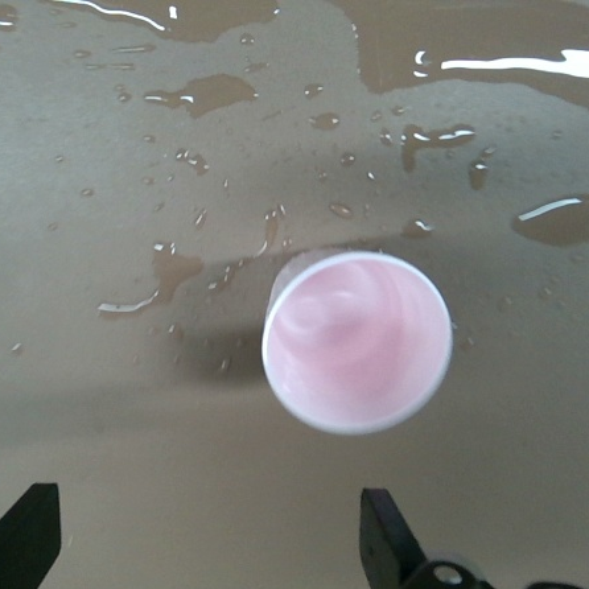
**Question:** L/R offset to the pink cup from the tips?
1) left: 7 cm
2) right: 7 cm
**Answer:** 2) right: 7 cm

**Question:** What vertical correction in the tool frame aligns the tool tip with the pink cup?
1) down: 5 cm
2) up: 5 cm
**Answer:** 2) up: 5 cm

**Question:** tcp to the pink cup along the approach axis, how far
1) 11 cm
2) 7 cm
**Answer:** 1) 11 cm

